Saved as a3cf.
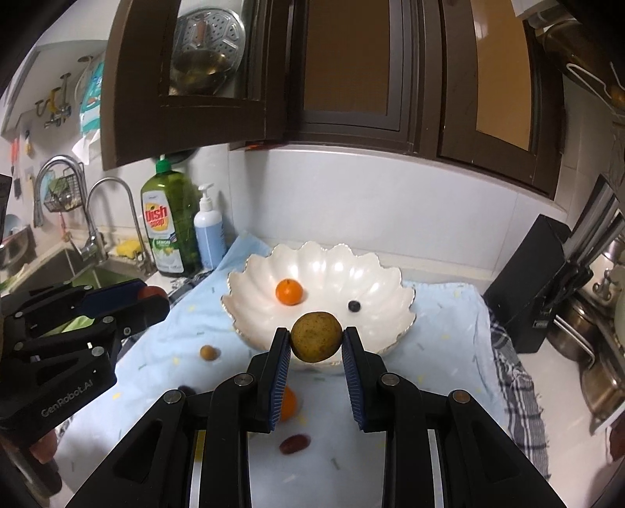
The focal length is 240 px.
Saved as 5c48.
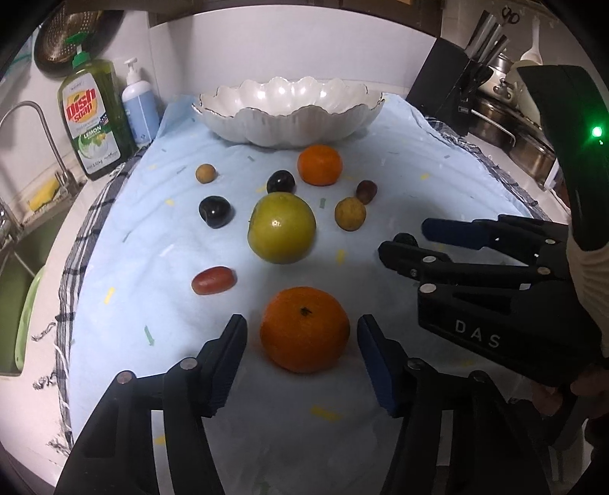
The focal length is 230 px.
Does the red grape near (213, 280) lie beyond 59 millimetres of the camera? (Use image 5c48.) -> Yes
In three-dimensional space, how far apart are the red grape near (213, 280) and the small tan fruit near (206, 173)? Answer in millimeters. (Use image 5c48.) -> 141
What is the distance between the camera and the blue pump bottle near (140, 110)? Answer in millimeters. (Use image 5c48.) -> 272
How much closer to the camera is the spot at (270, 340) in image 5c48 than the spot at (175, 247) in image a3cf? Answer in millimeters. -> 320
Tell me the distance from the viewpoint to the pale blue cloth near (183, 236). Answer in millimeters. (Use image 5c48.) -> 181
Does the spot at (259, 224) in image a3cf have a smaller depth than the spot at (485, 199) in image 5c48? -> No
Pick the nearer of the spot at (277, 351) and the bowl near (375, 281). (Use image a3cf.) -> spot at (277, 351)
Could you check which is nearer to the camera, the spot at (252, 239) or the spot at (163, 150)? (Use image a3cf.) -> spot at (163, 150)
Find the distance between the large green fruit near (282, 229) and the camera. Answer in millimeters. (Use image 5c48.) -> 141
